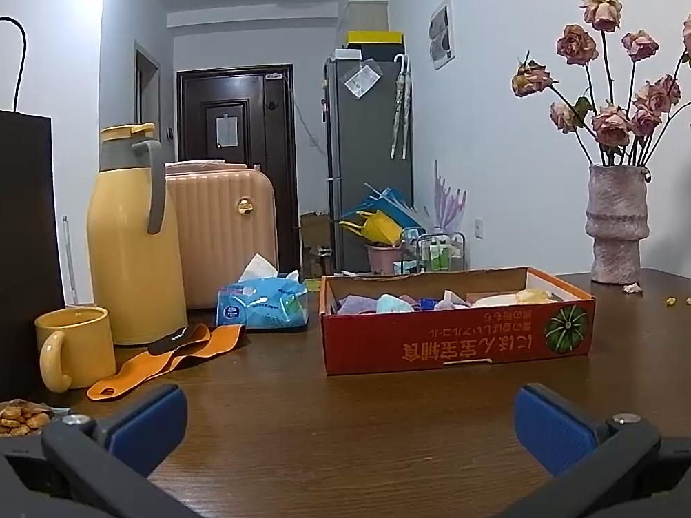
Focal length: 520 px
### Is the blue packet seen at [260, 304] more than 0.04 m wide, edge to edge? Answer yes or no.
yes

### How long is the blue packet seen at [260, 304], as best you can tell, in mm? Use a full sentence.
Lengthwise, the blue packet seen at [260, 304] comes in at around 129 mm.

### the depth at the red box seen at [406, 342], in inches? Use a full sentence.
Looking through the camera, the red box seen at [406, 342] is about 22 in away.

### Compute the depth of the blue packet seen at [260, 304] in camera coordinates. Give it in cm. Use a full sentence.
The depth of the blue packet seen at [260, 304] is 73 cm.

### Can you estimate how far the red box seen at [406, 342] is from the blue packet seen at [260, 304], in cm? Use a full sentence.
A straight line from the blue packet seen at [260, 304] to the red box seen at [406, 342] would be 26 cm long.

